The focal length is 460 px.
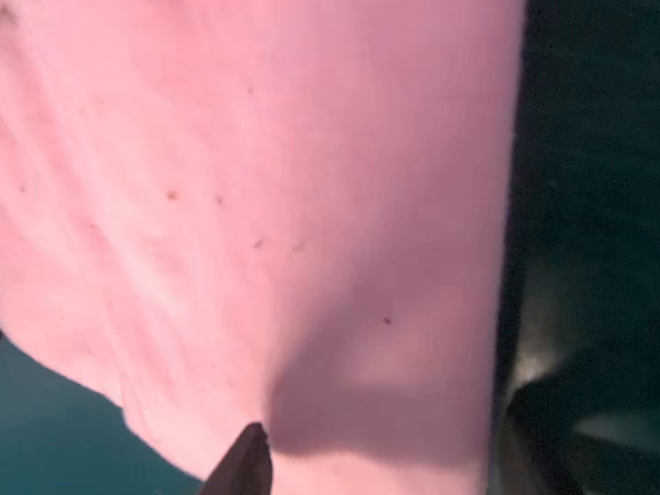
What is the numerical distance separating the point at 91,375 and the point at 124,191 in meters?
0.090

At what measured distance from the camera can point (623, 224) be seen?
0.068m

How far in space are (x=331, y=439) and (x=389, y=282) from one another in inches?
1.60

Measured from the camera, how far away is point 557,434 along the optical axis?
89 millimetres

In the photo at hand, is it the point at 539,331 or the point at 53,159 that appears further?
the point at 53,159

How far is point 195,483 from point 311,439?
8.7 centimetres

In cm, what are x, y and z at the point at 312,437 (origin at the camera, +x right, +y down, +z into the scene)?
(-0.3, 3.9, 10.7)

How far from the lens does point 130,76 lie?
76 millimetres

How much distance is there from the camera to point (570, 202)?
0.235 feet

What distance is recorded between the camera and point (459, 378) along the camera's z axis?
3.37 inches

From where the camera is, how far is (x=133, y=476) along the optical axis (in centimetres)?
20.7

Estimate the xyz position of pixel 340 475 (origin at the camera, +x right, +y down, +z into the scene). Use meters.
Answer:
(0.003, 0.047, 0.109)

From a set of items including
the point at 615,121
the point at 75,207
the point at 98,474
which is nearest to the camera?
the point at 615,121

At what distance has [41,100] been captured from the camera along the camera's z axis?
95 millimetres

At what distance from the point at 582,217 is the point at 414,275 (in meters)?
0.029

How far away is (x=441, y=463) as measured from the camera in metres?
0.094

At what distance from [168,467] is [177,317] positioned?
9.3 cm

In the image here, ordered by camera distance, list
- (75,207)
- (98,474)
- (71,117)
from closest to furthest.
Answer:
(71,117)
(75,207)
(98,474)

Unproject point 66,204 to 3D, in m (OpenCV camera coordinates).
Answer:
(-0.059, -0.010, 0.111)

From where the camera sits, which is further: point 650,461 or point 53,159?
point 53,159

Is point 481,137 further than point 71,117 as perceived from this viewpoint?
No

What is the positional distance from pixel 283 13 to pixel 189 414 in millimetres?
107

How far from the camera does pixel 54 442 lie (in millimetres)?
251
